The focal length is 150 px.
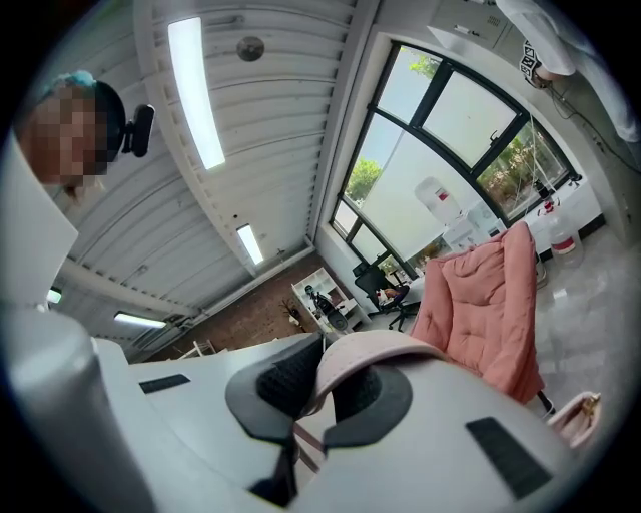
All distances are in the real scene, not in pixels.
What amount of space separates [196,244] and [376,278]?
328.1 cm

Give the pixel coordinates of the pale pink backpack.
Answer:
[576,418]

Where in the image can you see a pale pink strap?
(373,347)

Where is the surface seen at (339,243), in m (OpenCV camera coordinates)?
(0.425, -0.371, 3.884)

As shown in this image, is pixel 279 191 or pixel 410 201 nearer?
pixel 410 201

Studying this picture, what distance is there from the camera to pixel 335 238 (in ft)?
12.897

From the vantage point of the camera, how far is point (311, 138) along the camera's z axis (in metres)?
2.016

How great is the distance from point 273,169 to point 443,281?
2.493 metres

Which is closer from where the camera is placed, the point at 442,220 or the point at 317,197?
the point at 442,220

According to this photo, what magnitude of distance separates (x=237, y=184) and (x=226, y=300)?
3.039 m

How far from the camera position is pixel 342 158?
2.309 m

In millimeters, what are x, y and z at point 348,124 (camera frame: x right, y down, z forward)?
(365, -1919, 1745)

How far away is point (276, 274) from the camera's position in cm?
446.1

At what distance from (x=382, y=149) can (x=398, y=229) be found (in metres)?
1.373

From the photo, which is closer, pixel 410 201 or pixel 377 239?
pixel 410 201

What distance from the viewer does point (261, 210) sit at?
264.8cm

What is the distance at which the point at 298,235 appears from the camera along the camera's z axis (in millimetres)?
4369

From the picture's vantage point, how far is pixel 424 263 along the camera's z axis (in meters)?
2.426

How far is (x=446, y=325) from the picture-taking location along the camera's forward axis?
25.47 inches
